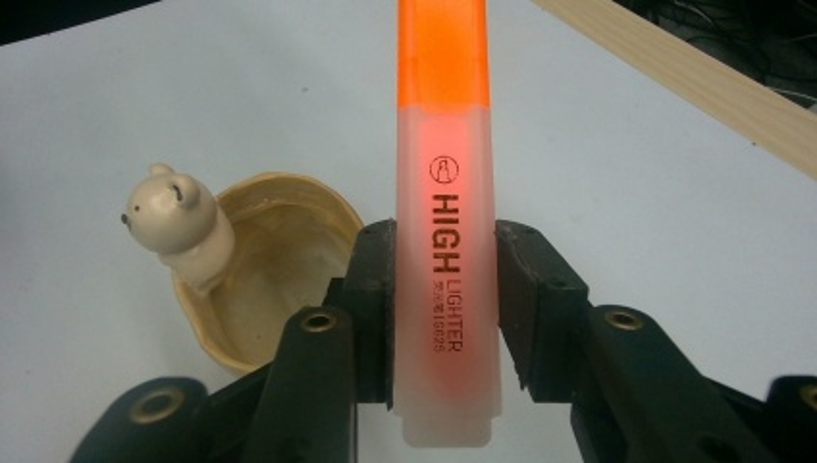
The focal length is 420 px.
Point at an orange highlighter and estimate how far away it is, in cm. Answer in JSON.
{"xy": [446, 313], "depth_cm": 8.1}
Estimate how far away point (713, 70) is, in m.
0.350
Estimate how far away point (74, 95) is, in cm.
30.7
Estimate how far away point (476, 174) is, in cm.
8.4
